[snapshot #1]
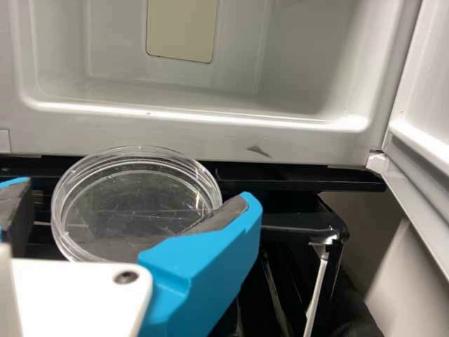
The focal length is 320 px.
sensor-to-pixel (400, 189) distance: 20.5 centimeters
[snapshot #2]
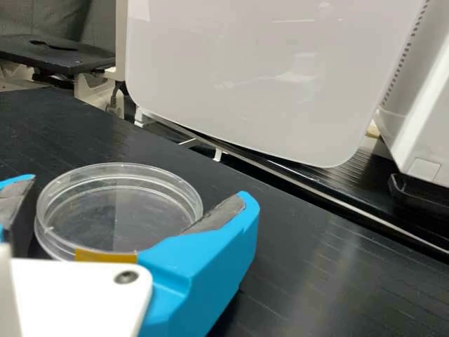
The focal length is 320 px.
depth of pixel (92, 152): 25.4 centimeters
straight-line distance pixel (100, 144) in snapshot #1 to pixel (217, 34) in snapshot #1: 32.8 centimeters
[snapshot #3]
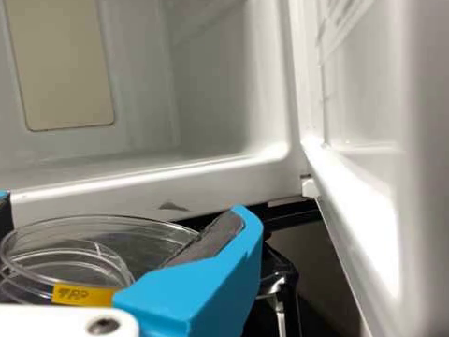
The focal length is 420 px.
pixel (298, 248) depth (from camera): 46.4 centimeters
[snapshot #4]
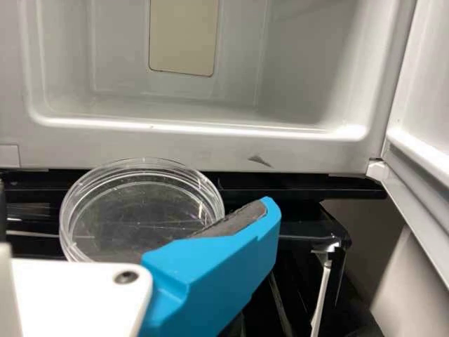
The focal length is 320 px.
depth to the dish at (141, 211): 21.6 centimeters
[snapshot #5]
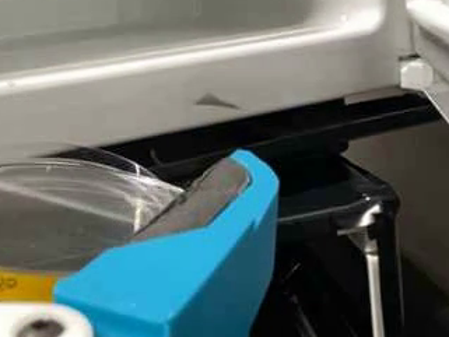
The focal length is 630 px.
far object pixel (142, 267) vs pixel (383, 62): pixel (383, 62)
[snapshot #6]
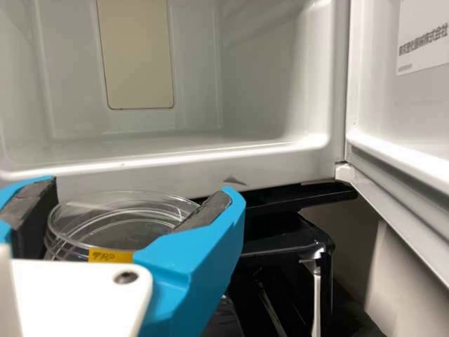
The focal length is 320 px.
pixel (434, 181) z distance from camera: 11.3 centimeters
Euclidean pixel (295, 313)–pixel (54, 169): 27.4 centimeters
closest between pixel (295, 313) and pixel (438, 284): pixel (438, 284)
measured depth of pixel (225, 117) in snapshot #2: 34.6 centimeters
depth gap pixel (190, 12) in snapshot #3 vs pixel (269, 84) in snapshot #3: 14.7 centimeters
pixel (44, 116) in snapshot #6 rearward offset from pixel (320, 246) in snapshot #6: 18.3 centimeters
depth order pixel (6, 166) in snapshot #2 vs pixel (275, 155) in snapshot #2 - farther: pixel (275, 155) in snapshot #2
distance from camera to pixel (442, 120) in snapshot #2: 24.4 centimeters
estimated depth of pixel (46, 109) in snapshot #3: 51.2 centimeters
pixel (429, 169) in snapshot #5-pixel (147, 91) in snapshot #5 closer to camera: pixel (147, 91) in snapshot #5
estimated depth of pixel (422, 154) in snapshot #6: 14.1 centimeters
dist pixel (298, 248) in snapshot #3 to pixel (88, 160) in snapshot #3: 27.2 centimeters
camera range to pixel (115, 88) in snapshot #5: 27.8 centimeters
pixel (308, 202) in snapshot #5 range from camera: 29.8 centimeters
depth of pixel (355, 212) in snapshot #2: 30.7 centimeters
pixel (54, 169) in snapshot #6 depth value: 21.8 centimeters
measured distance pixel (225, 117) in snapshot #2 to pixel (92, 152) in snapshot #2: 14.8 centimeters
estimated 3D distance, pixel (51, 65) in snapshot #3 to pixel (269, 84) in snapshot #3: 30.5 centimeters
